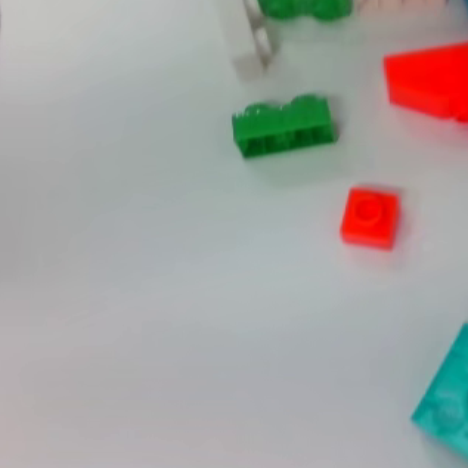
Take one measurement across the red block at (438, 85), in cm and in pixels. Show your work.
Real span: about 2.2 cm
Edges: (432, 49), (444, 118)
Span in pixels = sqrt((444 - 432)^2 + (118 - 49)^2) = 70 px
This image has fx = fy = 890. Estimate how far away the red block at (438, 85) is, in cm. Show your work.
Distance from the camera = focal length * real span / span in pixels = 890 * 2.2 / 70 = 28.0 cm
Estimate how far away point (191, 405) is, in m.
0.263
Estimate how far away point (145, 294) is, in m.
0.279
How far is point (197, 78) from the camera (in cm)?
31.1
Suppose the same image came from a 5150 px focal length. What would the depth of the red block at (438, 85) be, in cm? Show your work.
Distance from the camera = focal length * real span / span in pixels = 5150 * 2.2 / 70 = 161.9 cm
